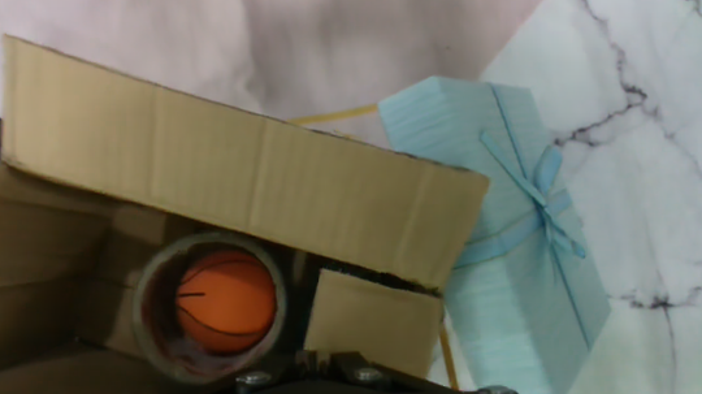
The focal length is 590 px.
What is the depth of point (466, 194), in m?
0.23
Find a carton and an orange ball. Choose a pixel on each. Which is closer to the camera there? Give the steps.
Carton: pixel (138, 165), depth ≈ 24.4 cm
Orange ball: pixel (228, 286), depth ≈ 33.5 cm
Compare the depths: 24.4 < 33.5
Closer to the camera: carton
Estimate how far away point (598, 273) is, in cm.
35.2
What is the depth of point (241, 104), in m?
0.40
